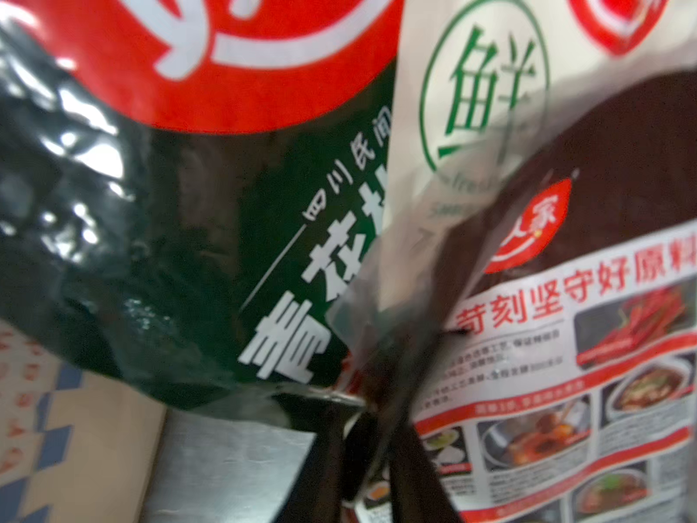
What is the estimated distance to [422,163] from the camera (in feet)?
0.27

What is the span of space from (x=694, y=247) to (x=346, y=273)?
0.10m

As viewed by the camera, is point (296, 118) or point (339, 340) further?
point (339, 340)

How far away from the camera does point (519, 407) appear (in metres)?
0.09

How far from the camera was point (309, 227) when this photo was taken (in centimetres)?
7.3

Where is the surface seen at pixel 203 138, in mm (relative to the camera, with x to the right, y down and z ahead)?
(-27, -21, 56)

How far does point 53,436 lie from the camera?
0.11m

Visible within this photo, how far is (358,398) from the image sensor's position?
0.299 ft

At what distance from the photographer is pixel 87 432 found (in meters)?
0.13

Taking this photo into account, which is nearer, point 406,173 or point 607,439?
point 406,173

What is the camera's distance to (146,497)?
0.644ft

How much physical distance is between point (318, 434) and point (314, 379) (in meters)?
0.01

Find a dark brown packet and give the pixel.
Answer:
[628,181]

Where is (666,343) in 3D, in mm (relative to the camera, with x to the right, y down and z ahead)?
(105, 25, 92)

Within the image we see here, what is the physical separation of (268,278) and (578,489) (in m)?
0.14

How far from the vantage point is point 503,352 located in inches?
3.45

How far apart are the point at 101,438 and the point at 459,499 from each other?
0.494 feet

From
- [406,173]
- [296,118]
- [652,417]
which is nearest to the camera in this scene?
[296,118]
